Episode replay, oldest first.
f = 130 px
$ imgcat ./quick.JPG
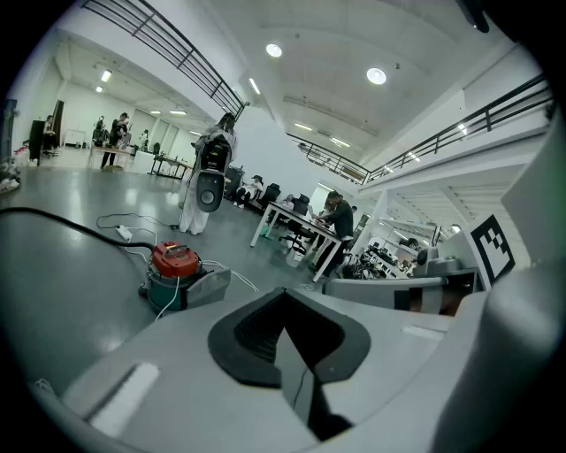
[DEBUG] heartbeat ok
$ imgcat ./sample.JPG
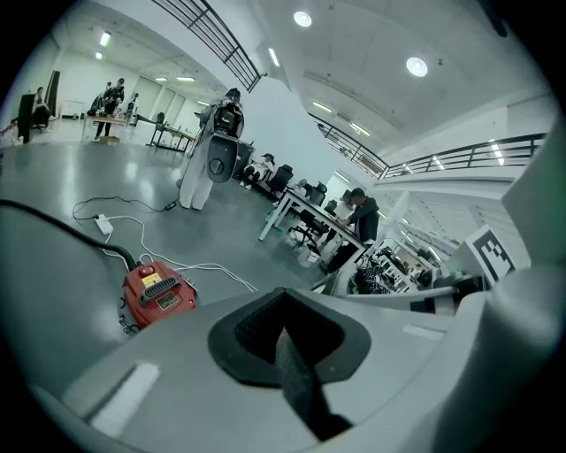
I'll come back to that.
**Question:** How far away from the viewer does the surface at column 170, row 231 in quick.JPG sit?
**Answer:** Approximately 1.34 m.

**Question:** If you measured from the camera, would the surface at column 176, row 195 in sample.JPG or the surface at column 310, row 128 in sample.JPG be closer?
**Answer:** Pretty sure it's the surface at column 176, row 195 in sample.JPG.

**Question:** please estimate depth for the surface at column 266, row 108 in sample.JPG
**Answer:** Close to 3.46 m.

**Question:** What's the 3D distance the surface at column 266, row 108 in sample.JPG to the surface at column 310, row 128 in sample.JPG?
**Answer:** 1.58 m

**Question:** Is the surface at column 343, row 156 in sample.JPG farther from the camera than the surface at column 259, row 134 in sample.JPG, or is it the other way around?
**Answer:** The surface at column 343, row 156 in sample.JPG is the more distant one.

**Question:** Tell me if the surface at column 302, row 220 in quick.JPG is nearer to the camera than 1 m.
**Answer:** No.

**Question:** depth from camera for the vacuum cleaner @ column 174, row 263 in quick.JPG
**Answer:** I'd say 0.53 m.

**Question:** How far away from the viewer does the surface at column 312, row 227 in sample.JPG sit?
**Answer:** About 2.46 m from the camera.

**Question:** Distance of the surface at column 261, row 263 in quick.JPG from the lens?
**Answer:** It's about 1.74 m away.

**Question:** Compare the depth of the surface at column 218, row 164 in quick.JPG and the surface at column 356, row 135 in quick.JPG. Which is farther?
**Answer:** The farther one is the surface at column 356, row 135 in quick.JPG.

